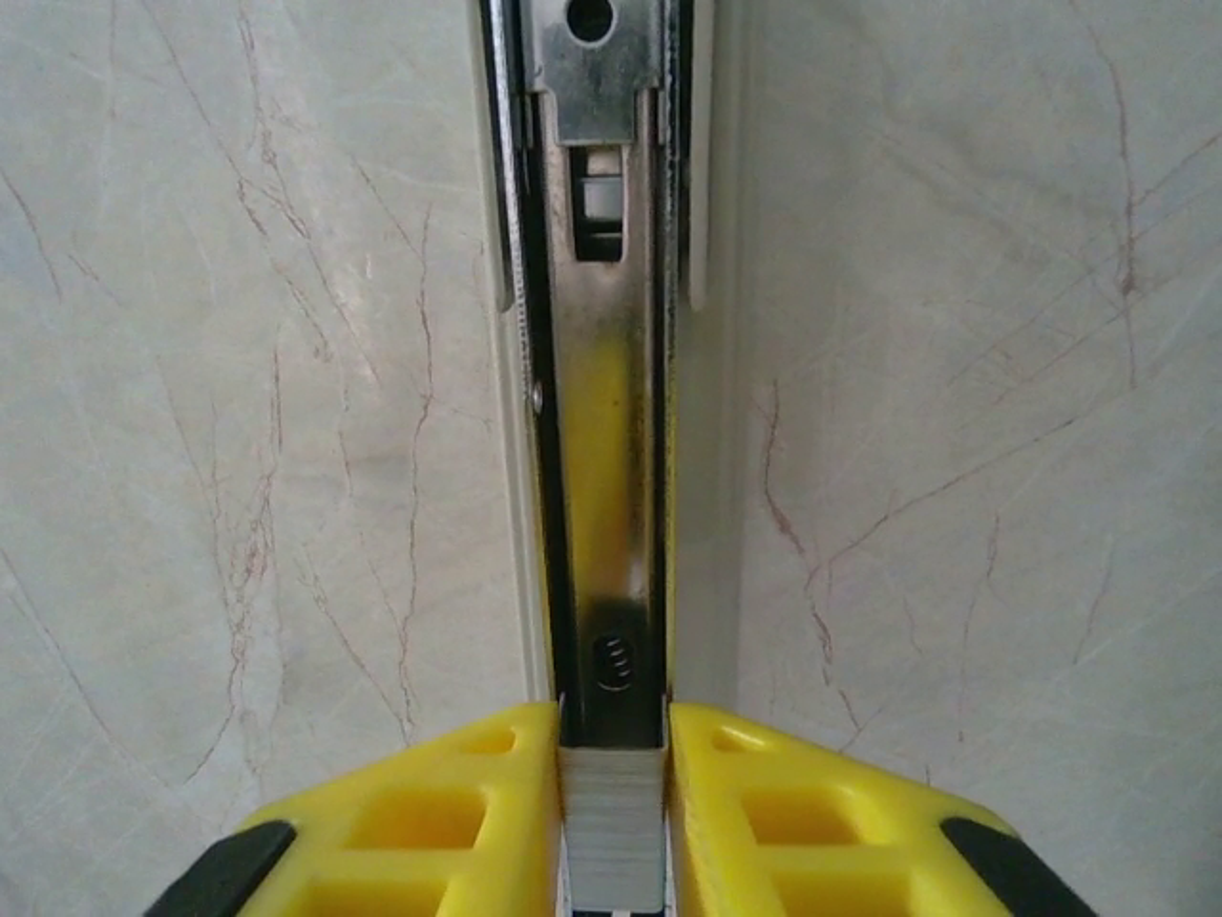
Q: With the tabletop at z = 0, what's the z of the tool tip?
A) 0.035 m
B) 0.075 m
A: A
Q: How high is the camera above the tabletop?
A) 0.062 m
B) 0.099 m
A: B
